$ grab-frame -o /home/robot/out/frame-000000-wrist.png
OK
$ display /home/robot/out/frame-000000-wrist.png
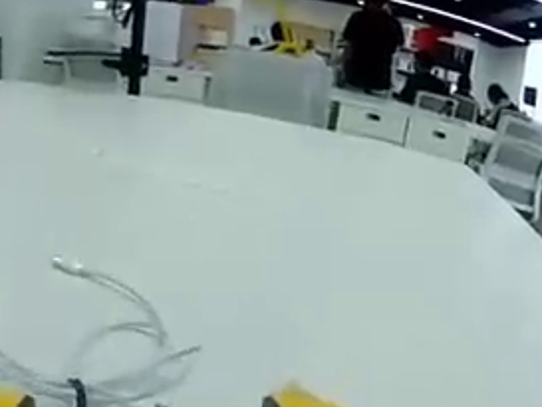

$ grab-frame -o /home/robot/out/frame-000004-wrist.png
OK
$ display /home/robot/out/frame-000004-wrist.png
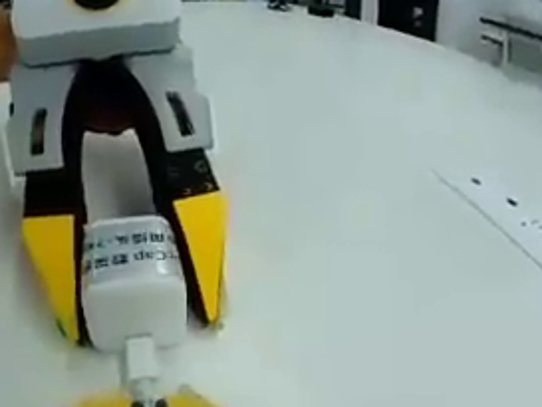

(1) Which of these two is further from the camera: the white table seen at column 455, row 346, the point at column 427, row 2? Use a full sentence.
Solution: Of the pair the white table seen at column 455, row 346 and the point at column 427, row 2, the one farther out is the point at column 427, row 2.
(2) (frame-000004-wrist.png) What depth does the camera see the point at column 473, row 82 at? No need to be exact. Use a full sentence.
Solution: The point at column 473, row 82 lies at roughly 0.6 m from the camera.
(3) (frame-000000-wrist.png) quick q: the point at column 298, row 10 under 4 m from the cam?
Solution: no
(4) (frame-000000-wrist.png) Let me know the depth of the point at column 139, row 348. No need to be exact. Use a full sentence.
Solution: The distance between the lens and the point at column 139, row 348 is 0.2 m.
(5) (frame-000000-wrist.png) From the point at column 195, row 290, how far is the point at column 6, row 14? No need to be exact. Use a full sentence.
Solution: The vector from the point at column 195, row 290 to the point at column 6, row 14 has a length of 2.9 m.
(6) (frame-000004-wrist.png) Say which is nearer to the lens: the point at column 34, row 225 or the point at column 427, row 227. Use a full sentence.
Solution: Of the point at column 427, row 227 and the point at column 34, row 225, the one nearer the lens is the point at column 34, row 225.
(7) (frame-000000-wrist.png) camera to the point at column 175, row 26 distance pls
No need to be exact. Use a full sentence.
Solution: From the lens, the point at column 175, row 26 is about 2.3 m away.
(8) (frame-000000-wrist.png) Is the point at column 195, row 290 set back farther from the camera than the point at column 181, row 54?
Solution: no
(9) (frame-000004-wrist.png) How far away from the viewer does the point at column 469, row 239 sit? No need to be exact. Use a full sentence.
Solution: The depth of the point at column 469, row 239 is 0.2 m.
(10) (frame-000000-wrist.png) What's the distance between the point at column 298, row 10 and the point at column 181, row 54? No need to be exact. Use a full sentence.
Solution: As the crow flies, the point at column 298, row 10 to the point at column 181, row 54 is 3.3 m.
